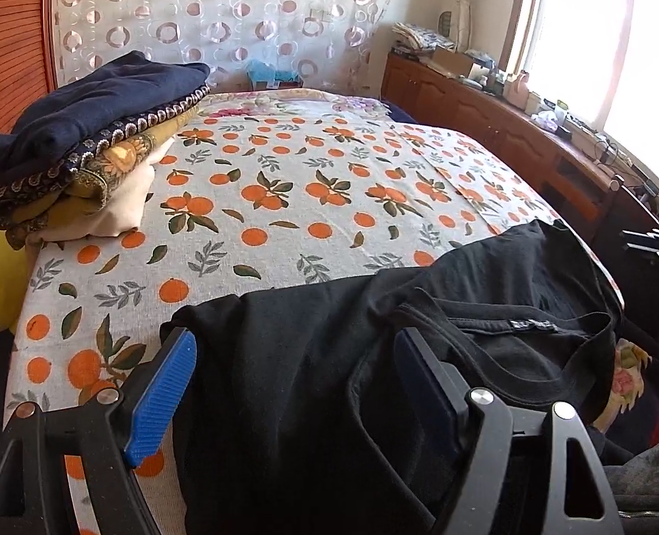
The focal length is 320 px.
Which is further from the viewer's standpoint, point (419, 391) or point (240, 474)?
point (240, 474)

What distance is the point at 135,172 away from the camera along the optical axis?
221 mm

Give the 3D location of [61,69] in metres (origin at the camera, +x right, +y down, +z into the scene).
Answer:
(-1.654, -1.254, 1.129)

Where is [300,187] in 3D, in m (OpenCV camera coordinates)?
(-0.027, -0.078, 0.302)

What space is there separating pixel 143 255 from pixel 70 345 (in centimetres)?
8.9

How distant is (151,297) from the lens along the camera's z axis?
0.606 ft

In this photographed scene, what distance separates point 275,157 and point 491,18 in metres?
2.22

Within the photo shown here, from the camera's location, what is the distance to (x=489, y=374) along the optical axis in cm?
15.5

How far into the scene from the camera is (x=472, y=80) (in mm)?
1510

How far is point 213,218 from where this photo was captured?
249mm

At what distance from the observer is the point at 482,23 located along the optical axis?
148.8 cm

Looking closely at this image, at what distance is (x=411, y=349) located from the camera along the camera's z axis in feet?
0.33

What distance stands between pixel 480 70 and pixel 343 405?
206.9cm

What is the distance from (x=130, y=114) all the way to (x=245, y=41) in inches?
75.79

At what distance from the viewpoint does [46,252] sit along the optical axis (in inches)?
7.14

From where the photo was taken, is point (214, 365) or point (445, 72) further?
point (445, 72)

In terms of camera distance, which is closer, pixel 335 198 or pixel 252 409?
pixel 252 409

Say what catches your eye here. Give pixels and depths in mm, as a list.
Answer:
- wooden sideboard [532, 135]: 1188 mm
- orange-print sheet [281, 195]: 287 mm
- black T-shirt [317, 360]: 162 mm
